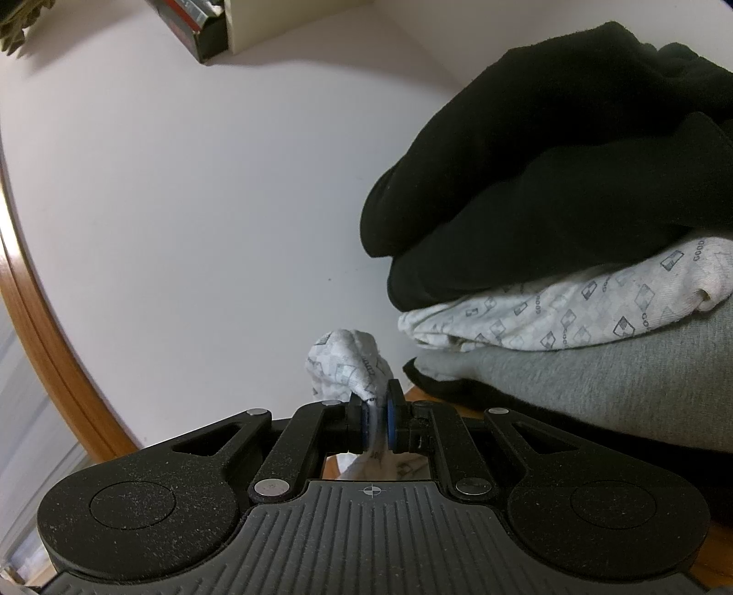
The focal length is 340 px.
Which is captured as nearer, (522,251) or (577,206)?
(577,206)

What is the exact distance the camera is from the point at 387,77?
0.348 m

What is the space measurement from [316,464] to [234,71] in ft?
1.429

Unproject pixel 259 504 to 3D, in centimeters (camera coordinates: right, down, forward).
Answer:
(-2.1, 3.5, 5.1)

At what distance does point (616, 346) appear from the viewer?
112 mm

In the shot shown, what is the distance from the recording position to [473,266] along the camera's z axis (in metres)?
0.189

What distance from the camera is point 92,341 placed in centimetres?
29.5

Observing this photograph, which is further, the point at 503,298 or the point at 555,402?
the point at 503,298

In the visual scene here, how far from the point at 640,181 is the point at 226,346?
346 mm

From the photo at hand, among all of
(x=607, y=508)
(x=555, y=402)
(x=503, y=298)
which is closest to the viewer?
(x=607, y=508)

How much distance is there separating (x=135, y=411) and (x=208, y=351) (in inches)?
4.61

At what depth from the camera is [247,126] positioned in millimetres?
327

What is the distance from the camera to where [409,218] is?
8.76 inches

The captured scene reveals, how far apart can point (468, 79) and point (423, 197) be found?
27.0cm

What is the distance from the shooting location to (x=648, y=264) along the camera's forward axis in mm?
94

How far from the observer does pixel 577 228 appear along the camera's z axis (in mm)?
111

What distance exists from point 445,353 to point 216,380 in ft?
0.741

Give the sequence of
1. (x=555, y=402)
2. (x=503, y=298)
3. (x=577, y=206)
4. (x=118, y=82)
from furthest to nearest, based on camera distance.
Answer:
(x=118, y=82) > (x=503, y=298) > (x=555, y=402) > (x=577, y=206)

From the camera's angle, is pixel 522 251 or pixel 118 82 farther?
pixel 118 82

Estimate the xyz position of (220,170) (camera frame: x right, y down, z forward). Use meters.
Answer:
(-0.167, -0.146, 0.324)

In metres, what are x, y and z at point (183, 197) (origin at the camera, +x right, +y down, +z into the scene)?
(-0.207, -0.118, 0.318)

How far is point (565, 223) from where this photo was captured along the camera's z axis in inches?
4.53

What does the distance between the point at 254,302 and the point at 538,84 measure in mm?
304
